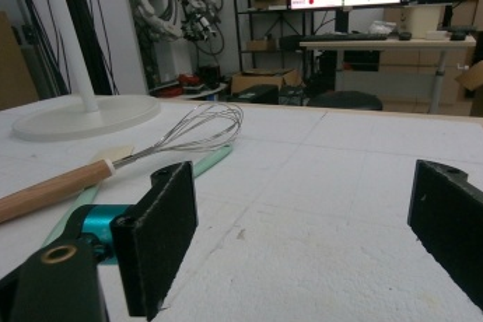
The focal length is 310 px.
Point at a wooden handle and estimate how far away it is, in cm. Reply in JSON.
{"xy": [49, 192], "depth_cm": 24.6}
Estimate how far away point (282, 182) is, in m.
0.269
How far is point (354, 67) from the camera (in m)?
2.155
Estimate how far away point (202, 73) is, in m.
3.276
